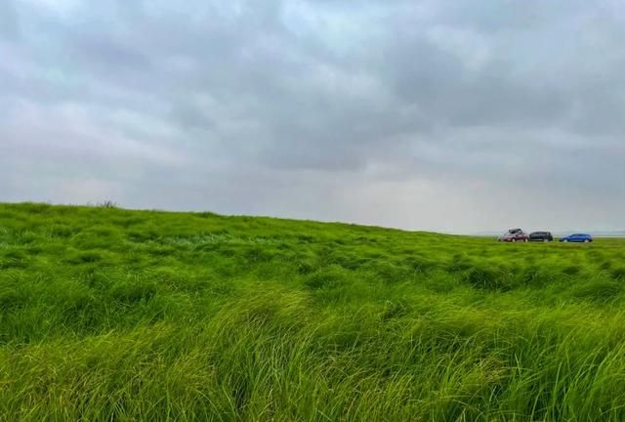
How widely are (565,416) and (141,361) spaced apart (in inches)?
133

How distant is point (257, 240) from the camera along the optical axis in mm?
16250

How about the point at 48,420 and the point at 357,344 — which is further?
the point at 357,344

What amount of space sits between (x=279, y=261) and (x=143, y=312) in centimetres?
566

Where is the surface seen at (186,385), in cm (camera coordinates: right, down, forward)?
(-97, 134, 313)

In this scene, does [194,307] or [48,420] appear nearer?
[48,420]

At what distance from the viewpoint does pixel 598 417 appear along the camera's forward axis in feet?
9.34

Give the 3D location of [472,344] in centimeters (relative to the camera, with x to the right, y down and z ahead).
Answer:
(156, 130, 398)

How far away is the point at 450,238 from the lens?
31266mm

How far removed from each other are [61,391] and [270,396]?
1.60m

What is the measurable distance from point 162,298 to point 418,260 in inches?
333

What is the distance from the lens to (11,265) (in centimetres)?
870

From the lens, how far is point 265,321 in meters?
4.77

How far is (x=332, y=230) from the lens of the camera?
25609mm

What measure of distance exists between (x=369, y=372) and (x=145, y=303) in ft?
14.3

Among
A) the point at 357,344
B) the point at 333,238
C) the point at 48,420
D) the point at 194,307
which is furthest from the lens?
the point at 333,238

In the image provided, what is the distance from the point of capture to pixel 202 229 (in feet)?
58.2

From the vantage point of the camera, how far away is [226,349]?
3875 millimetres

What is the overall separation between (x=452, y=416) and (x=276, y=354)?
1.59m

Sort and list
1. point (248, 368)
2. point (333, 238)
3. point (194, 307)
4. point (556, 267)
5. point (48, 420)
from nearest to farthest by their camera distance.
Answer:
1. point (48, 420)
2. point (248, 368)
3. point (194, 307)
4. point (556, 267)
5. point (333, 238)

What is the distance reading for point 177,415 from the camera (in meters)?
2.94

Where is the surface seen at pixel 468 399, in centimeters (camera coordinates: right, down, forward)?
(120, 145, 315)
